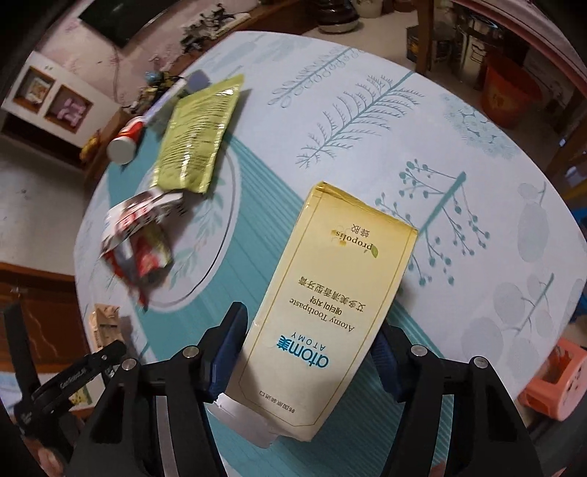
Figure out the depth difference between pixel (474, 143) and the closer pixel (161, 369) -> 6.9 cm
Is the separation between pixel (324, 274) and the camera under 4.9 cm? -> no
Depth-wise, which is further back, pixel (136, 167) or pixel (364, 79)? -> pixel (136, 167)
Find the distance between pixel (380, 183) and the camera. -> 15.4 cm
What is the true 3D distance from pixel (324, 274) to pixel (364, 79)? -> 21.0 cm
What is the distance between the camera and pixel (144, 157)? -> 26.6 cm
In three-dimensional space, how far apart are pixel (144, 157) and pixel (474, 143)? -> 41.7 cm
